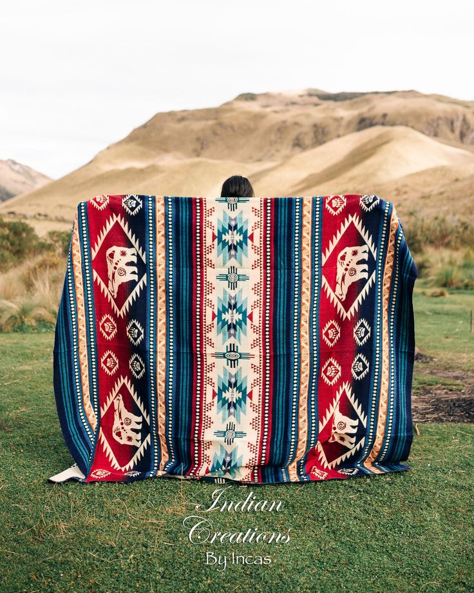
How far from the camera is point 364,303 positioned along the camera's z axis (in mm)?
3131

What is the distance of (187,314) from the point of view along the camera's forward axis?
3.13 m

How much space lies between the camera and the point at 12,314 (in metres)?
7.37

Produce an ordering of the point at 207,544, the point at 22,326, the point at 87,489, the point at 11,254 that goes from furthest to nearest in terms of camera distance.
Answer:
1. the point at 11,254
2. the point at 22,326
3. the point at 87,489
4. the point at 207,544

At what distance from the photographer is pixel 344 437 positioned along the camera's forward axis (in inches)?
127

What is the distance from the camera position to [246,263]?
10.1 ft

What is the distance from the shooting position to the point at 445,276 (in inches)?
427

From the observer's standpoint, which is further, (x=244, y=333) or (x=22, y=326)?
(x=22, y=326)

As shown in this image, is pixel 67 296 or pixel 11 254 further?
pixel 11 254

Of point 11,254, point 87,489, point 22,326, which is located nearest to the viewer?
point 87,489

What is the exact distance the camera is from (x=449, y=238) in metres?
15.7

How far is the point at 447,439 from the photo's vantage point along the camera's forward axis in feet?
11.9

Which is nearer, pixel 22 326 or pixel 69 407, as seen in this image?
pixel 69 407

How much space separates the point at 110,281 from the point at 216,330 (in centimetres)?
65

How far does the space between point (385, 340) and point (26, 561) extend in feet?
6.83

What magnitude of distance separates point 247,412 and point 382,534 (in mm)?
933

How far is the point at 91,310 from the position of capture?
3.21 metres

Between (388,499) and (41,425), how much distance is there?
2.32 meters

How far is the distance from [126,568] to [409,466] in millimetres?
1702

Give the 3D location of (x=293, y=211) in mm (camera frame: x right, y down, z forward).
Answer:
(308, -458, 3082)

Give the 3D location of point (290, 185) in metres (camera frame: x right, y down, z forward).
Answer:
(7.03, -14.62, 75.50)

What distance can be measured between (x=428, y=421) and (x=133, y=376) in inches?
83.6

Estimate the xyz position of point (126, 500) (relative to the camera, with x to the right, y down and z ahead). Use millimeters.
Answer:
(-557, 1028, 2875)
